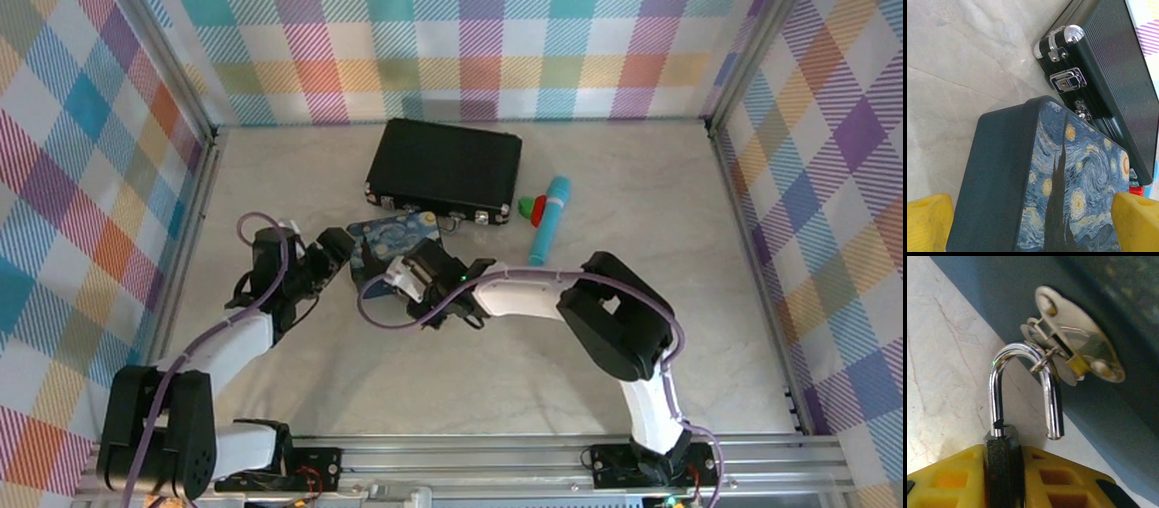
What direction, left or right, puts the gripper in line with the metal hasp at (1078, 352)? right
For alignment with the metal hasp at (1078, 352), how much vertical motion in the tool frame does the gripper need, in centimeters? Leave out the unit. Positive means up. 5.4
